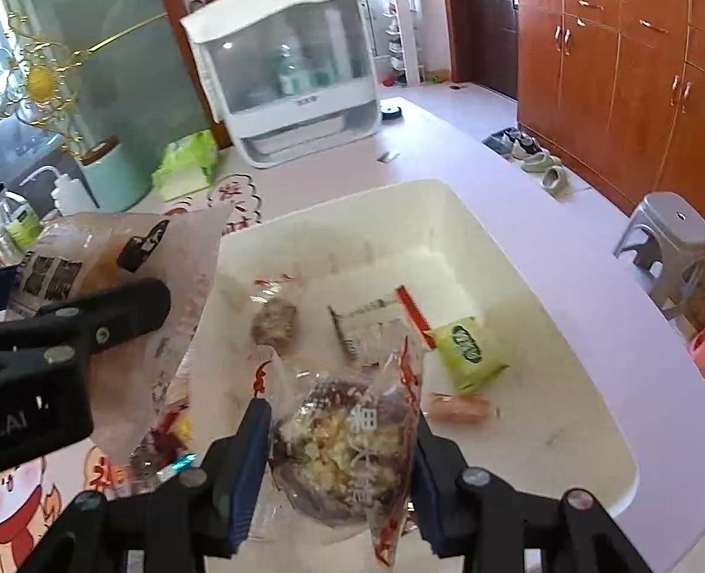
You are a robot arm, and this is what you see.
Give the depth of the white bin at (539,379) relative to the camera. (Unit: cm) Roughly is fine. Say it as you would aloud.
Twenty-three centimetres

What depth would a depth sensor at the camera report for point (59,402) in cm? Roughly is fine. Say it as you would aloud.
Five centimetres

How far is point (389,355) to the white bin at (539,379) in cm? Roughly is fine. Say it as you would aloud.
Nineteen centimetres

